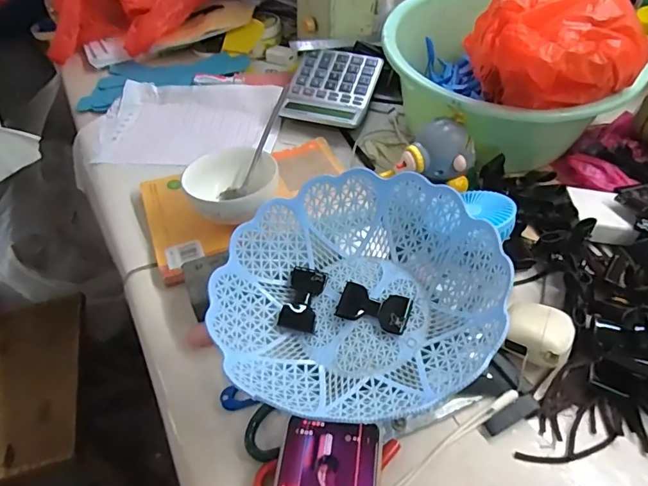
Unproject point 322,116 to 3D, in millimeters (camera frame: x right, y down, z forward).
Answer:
(-2, -191, 694)

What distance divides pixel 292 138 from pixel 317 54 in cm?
16.5

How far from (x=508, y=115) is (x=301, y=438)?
39.3cm

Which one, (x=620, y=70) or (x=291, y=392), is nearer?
(x=291, y=392)

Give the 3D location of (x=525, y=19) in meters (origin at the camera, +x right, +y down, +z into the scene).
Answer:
(0.191, -0.212, 0.439)

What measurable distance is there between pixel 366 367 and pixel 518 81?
32.8 cm

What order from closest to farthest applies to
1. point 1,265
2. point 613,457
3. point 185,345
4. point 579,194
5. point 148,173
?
point 613,457
point 185,345
point 579,194
point 148,173
point 1,265

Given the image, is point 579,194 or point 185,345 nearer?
point 185,345

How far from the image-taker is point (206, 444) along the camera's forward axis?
1.287 feet

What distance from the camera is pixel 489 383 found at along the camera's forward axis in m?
0.401

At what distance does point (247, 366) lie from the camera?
1.249ft

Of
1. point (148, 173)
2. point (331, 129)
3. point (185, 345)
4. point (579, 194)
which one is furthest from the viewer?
point (331, 129)

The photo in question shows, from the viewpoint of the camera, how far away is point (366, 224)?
472 millimetres

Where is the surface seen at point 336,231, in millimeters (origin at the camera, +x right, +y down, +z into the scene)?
(13, -12, 475)

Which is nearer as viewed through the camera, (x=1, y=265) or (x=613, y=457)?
(x=613, y=457)

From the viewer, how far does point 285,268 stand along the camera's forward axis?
1.516 feet

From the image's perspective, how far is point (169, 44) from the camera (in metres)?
0.859

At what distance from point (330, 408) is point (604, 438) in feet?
0.727

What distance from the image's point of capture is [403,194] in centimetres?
45.4

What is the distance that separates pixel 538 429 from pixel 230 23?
2.814 ft

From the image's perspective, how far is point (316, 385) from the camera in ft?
1.270

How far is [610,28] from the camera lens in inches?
17.20

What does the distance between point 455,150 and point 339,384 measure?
286mm
